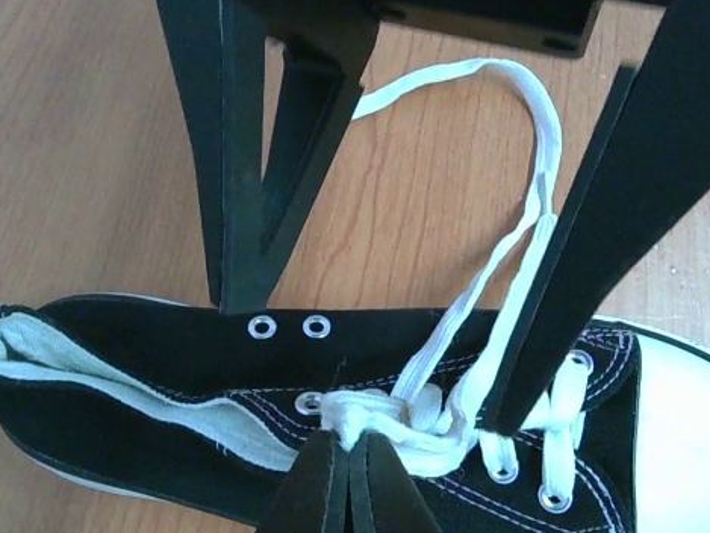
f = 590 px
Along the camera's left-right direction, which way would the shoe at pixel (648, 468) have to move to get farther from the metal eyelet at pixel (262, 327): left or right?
right
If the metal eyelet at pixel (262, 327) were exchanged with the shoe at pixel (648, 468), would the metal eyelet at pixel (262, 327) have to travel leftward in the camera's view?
no
